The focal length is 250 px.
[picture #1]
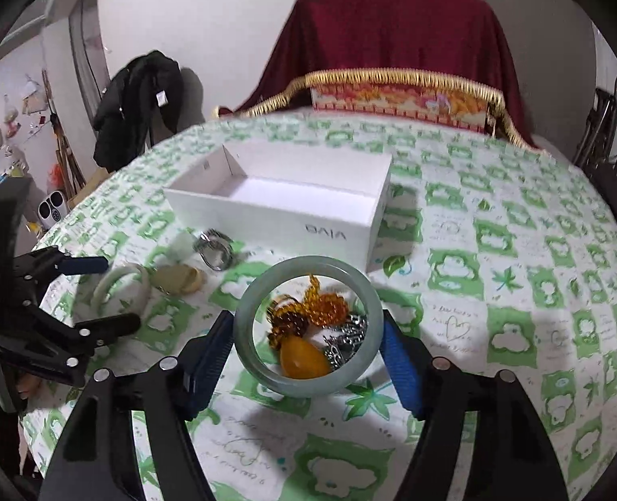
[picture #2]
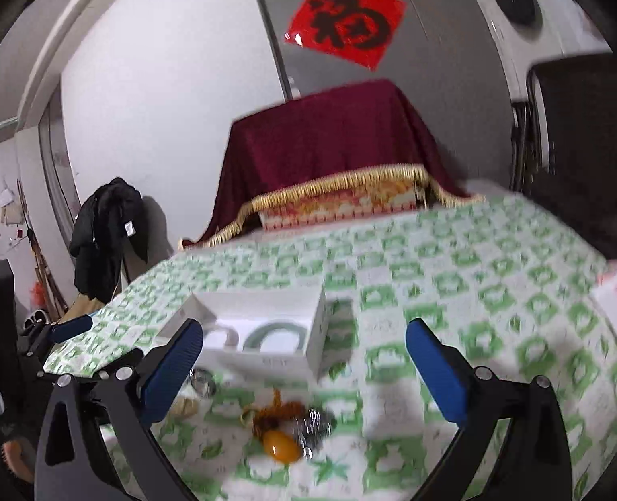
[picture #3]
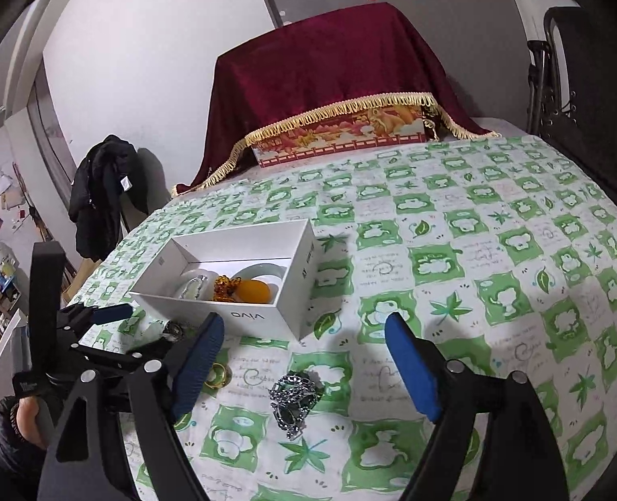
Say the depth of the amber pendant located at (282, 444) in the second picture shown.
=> 14 cm
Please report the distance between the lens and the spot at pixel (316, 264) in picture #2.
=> 39 cm
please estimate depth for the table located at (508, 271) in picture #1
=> 15 cm
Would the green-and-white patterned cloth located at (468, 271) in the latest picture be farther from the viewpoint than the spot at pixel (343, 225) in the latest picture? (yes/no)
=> no
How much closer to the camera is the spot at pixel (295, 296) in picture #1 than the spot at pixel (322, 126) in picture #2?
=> 34 cm
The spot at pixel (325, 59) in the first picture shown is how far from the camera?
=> 42 cm
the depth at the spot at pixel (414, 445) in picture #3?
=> 9 cm
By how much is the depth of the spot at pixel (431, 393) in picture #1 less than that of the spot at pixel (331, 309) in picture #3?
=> 12 cm
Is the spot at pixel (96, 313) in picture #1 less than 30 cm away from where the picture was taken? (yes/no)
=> yes
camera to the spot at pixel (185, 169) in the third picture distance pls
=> 93 cm
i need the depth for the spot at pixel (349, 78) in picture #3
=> 39 cm
